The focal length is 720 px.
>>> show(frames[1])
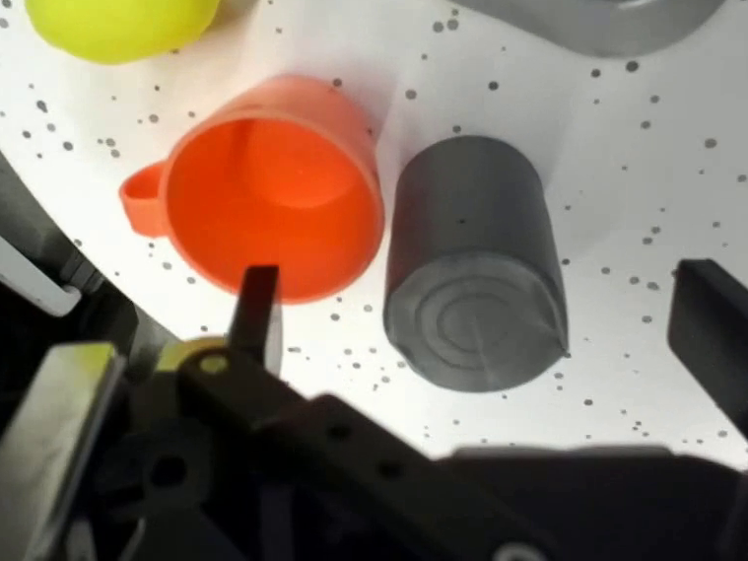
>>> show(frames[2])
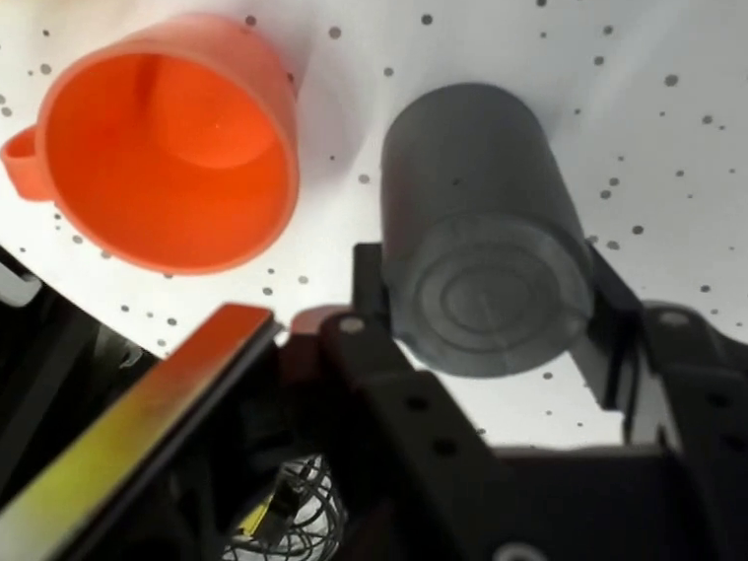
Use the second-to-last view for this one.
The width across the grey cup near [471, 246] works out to 1.6 inches.
